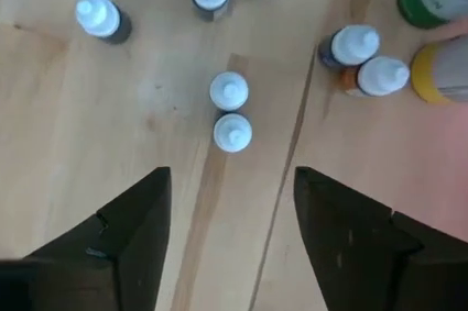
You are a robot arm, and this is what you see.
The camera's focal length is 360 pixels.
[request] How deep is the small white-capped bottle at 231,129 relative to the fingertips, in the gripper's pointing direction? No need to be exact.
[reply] 5 centimeters
